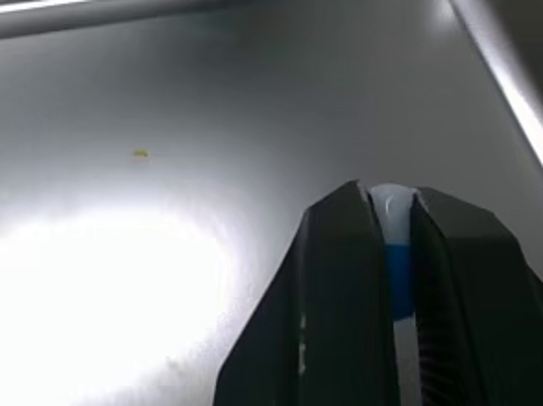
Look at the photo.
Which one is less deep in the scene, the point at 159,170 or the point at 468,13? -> point at 159,170
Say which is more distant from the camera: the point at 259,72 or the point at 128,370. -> point at 259,72
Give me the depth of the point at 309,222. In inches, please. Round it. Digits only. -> 3
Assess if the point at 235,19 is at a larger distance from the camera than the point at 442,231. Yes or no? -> Yes
